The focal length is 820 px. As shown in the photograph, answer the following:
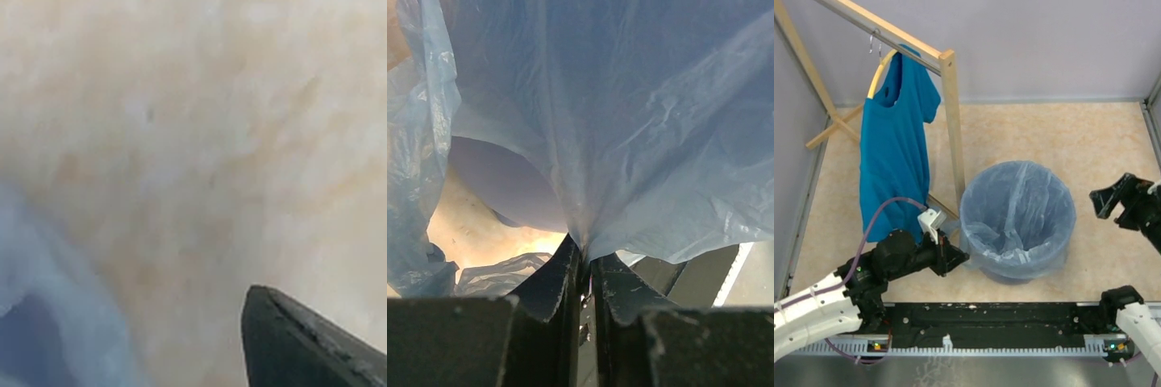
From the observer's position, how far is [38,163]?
49.2 cm

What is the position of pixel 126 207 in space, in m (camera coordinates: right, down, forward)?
(-0.040, 0.008, 0.470)

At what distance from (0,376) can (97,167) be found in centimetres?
23.1

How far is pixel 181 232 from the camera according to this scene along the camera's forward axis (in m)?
0.459

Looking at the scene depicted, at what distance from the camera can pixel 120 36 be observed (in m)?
0.499

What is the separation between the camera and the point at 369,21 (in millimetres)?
462

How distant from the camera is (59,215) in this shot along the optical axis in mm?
480

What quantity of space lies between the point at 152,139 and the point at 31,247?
8.03 inches

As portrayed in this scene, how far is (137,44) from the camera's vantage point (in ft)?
1.626

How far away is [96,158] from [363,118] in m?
0.150

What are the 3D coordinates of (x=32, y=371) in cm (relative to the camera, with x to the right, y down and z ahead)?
(-5.6, 6.2, 28.1)

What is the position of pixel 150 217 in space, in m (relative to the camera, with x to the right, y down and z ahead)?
(-0.026, 0.013, 0.465)

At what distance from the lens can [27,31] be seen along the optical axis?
1.702 feet

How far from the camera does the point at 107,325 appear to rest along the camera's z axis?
1.042ft

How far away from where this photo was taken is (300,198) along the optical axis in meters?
0.447

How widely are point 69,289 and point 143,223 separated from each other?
0.560ft
